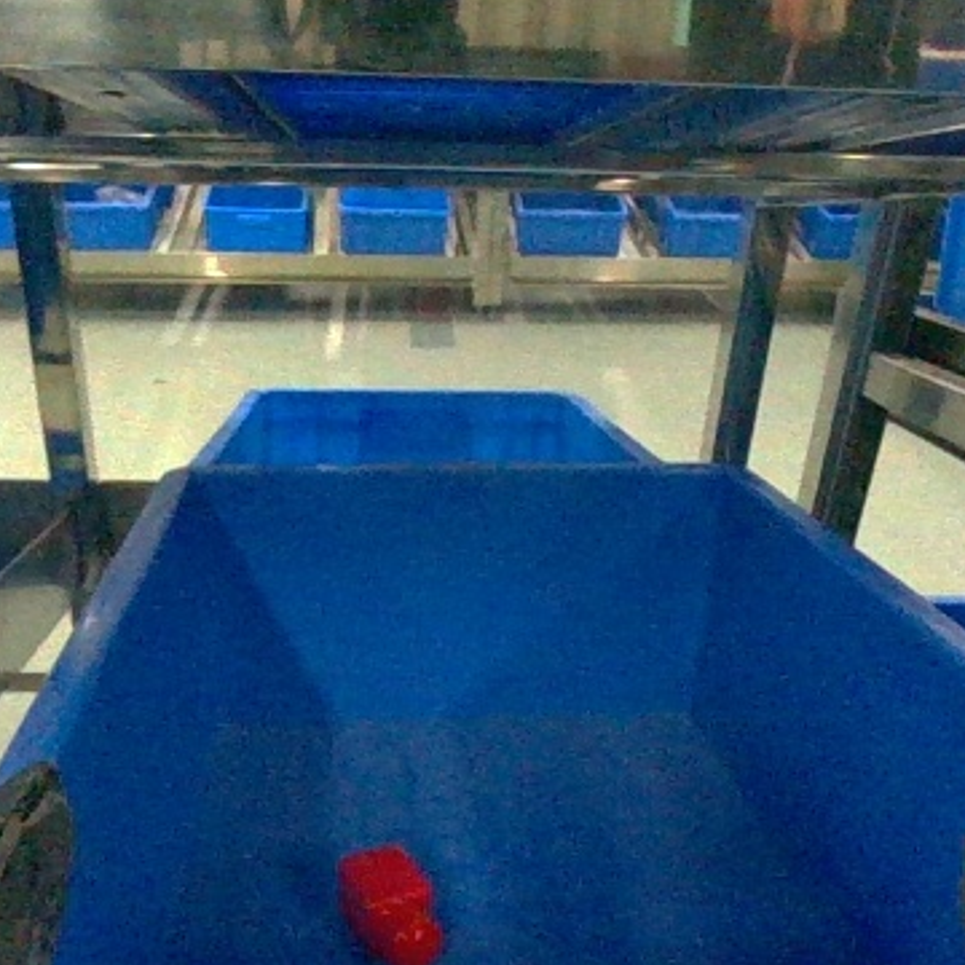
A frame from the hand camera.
The red block near (x=395, y=904): left or right of the hand?
Answer: Left
Estimate how much forward motion is left before the fingertips draw even with the red block near (x=395, y=904).
Answer: About 25.8 cm
up or down, end-effector frame, gripper line to the red block near (x=395, y=904), how far
Answer: Down 30.1 cm
